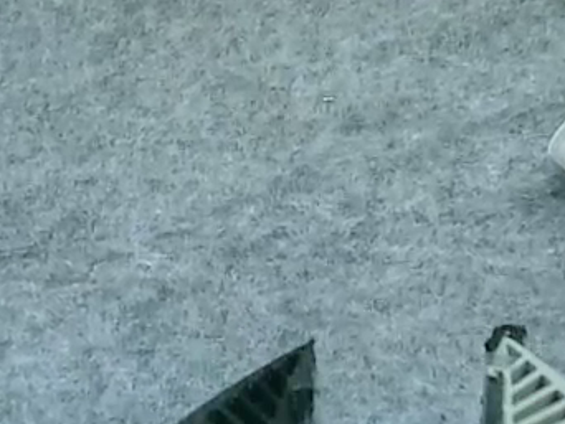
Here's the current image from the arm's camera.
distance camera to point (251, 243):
19.9 centimeters
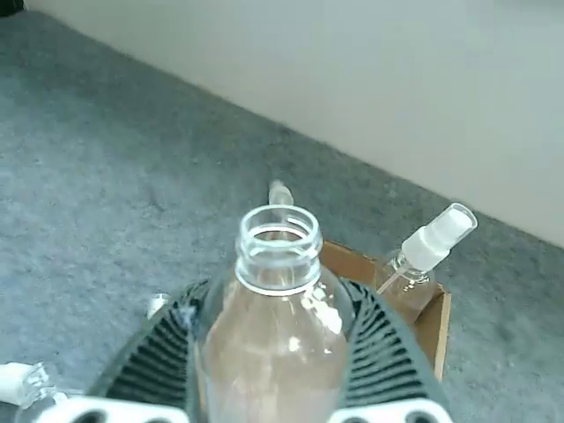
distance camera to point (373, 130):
45.0 centimeters
